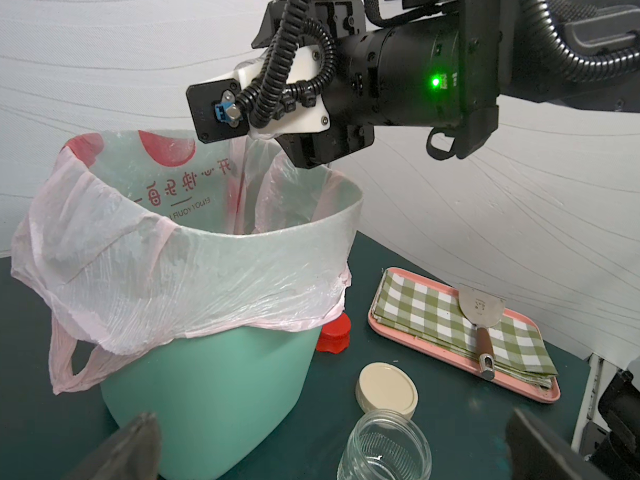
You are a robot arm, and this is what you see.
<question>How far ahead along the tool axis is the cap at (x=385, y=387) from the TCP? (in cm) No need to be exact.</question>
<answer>26 centimetres</answer>
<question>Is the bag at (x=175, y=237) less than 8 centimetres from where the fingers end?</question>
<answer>no</answer>
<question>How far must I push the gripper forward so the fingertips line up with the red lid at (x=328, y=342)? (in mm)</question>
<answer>321 millimetres</answer>
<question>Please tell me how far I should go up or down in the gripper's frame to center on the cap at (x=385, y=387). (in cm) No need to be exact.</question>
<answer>28 centimetres down</answer>
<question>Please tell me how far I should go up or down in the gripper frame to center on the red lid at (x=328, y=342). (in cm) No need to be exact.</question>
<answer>26 centimetres down</answer>
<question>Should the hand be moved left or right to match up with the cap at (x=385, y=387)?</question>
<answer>right</answer>
